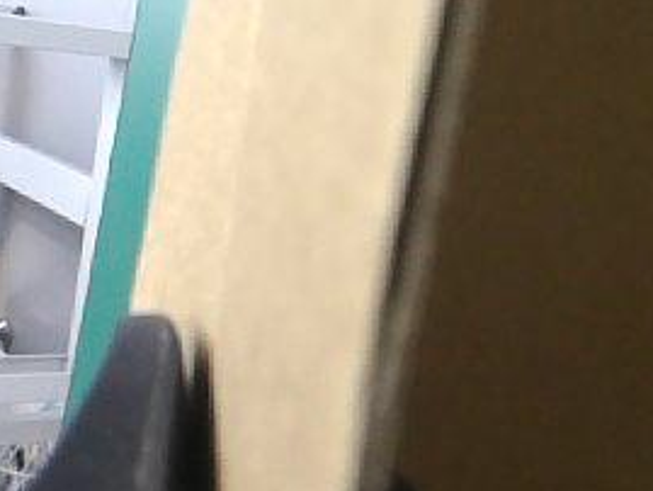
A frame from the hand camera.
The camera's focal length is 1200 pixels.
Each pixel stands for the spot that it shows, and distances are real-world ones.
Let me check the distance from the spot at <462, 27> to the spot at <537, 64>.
5 millimeters.
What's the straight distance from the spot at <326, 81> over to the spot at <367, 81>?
7 millimeters.
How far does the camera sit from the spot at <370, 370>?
75 millimeters.
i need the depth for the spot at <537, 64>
72 millimeters.
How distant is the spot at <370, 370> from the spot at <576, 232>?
15 millimeters.
